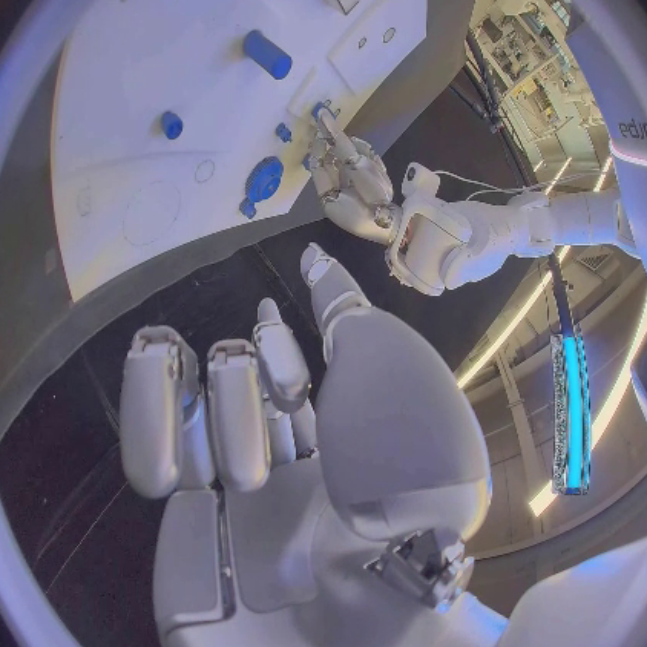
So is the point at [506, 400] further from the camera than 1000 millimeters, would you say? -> yes
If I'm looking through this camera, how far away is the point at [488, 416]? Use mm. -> around 2044 millimeters
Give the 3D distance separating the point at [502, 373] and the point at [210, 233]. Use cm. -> around 300.3 centimeters
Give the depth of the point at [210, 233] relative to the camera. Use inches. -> around 10.6 inches
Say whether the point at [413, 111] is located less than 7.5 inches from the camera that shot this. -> no
